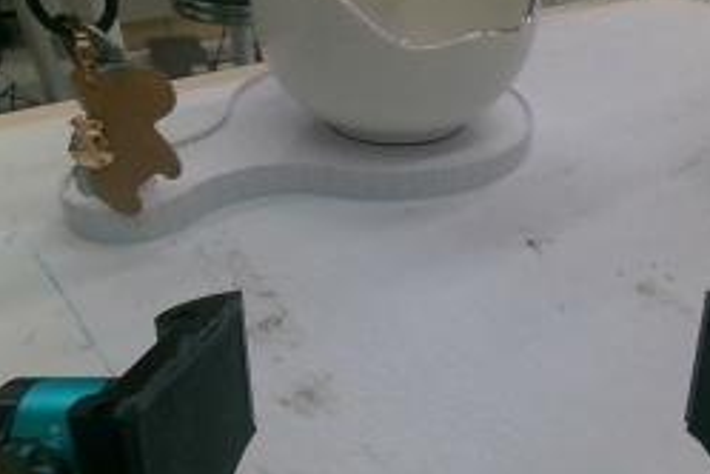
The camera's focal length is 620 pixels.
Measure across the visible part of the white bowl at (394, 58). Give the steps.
Physical span ≈ 12.0 cm
Opposite edges: (266, 62), (526, 62)
Apparent span = 526 - 266 = 260 px
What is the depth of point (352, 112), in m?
0.281
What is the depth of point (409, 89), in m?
0.267
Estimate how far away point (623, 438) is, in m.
0.191
